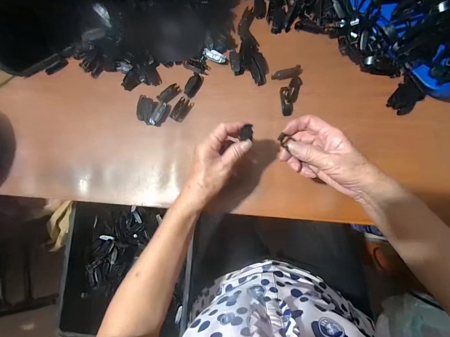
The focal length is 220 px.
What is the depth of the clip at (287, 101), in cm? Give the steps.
Endpoints: (284, 86), (288, 116)
Real span ≈ 5.5 cm
Span in pixels = sqrt((288 - 284)^2 + (116 - 86)^2) = 30 px
Distance from the camera = focal length * real span / span in pixels = 220 * 5.5 / 30 = 40.3 cm
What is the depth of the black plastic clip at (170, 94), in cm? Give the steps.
Endpoints: (159, 101), (178, 85)
Real span ≈ 4.9 cm
Span in pixels = sqrt((178 - 159)^2 + (101 - 85)^2) = 25 px
Distance from the camera = focal length * real span / span in pixels = 220 * 4.9 / 25 = 43.1 cm
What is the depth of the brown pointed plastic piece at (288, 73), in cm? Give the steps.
Endpoints: (271, 78), (302, 69)
Real span ≈ 6.1 cm
Span in pixels = sqrt((302 - 271)^2 + (78 - 69)^2) = 32 px
Distance from the camera = focal length * real span / span in pixels = 220 * 6.1 / 32 = 41.9 cm
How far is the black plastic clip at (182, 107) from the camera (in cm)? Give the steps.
Endpoints: (188, 99), (174, 120)
Real span ≈ 5.0 cm
Span in pixels = sqrt((188 - 174)^2 + (120 - 99)^2) = 25 px
Distance from the camera = focal length * real span / span in pixels = 220 * 5.0 / 25 = 44.0 cm
